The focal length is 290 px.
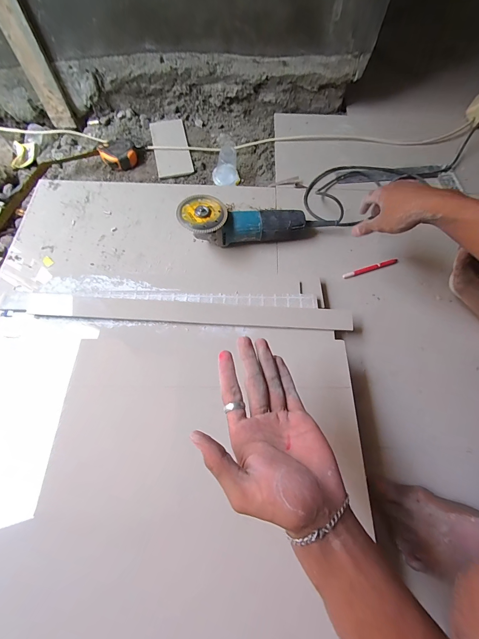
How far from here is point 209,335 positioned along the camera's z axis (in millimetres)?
545

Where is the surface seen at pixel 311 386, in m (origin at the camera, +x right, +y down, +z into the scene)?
(0.115, 0.106, 0.468)

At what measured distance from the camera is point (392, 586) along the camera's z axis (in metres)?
0.236

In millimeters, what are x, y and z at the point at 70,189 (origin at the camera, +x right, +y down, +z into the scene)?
(-414, -319, 716)

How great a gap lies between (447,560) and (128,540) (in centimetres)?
64.7

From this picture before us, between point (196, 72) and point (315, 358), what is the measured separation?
79.0cm

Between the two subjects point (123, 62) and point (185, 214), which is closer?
point (185, 214)

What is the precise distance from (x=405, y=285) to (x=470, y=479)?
364 mm

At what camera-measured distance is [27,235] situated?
0.665 m

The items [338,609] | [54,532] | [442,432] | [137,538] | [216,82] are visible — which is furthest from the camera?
[216,82]

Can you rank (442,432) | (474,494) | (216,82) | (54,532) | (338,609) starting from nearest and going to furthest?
1. (338,609)
2. (474,494)
3. (442,432)
4. (54,532)
5. (216,82)

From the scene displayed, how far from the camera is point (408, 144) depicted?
0.793 meters

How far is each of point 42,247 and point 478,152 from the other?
1113 mm

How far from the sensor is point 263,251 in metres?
0.653

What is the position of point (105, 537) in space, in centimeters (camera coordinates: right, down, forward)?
(-31.0, 50.3, 67.6)

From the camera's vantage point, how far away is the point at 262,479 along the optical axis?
23.6cm

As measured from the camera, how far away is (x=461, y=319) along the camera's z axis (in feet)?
1.956

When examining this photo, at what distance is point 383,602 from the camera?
0.745ft

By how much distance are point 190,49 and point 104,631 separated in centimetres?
127.3

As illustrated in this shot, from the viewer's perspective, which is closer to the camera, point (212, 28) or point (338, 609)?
point (338, 609)

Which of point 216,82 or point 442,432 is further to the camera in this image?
point 216,82

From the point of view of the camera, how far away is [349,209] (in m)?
0.689

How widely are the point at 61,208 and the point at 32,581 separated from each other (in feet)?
2.531
